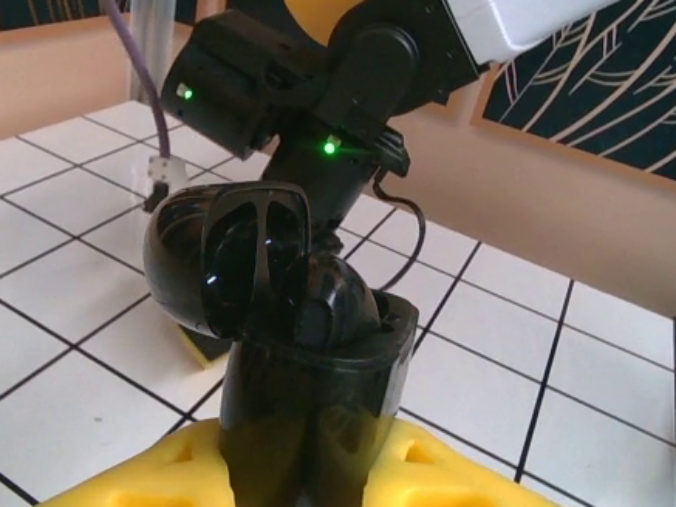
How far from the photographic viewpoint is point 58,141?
0.670m

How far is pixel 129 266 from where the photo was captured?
508 millimetres

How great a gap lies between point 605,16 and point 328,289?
64.2 cm

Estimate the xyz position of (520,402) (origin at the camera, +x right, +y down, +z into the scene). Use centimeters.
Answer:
(13.7, 11.2, 47.7)

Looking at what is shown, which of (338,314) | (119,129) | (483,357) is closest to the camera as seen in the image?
(338,314)

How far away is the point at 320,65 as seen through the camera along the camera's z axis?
1.091 feet

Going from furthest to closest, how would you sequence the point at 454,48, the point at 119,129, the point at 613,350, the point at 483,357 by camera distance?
the point at 119,129 → the point at 613,350 → the point at 483,357 → the point at 454,48

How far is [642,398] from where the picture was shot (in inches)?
20.37

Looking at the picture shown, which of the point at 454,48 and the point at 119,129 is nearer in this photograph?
the point at 454,48

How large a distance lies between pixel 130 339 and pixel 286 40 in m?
0.240

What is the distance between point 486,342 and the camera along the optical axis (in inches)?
20.94

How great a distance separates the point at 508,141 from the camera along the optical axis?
2.285ft

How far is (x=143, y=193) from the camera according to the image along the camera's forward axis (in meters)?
0.612

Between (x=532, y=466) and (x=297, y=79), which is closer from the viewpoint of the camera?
(x=297, y=79)

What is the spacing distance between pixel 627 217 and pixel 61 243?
0.574 metres

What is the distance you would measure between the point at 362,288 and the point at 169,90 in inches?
11.09

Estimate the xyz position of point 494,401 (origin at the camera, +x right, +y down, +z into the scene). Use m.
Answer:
(0.116, 0.110, 0.472)

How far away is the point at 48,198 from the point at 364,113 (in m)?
0.399

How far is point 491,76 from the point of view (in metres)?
0.675

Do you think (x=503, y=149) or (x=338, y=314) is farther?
(x=503, y=149)

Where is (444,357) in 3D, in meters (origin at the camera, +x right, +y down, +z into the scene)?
(0.085, 0.084, 0.503)

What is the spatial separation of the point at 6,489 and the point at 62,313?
0.152 metres

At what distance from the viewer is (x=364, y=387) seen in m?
0.072
